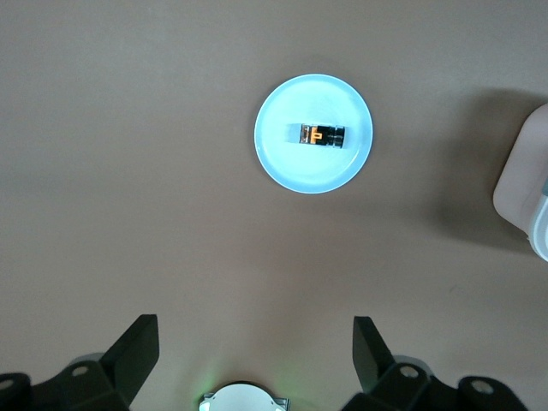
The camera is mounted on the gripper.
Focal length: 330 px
Prompt: How far does the camera sit from the plate at [282, 163]? Use inches.
Response: 21.7 inches

Prompt: Estimate how far the plate at [282, 163] lies from the switch at [320, 134] in the physical scene. Use inches.
Response: 3.3 inches

Prompt: In terms of distance from the camera, does the switch at [320, 134] exceed the spot at [451, 237]?
Response: no

Prompt: At what distance from the camera does the spot at [38, 232] appear? Use inches.
Response: 24.0 inches

Prompt: Compute the depth of the spot at [163, 173] in camera coordinates. Use inches.
Response: 22.3 inches

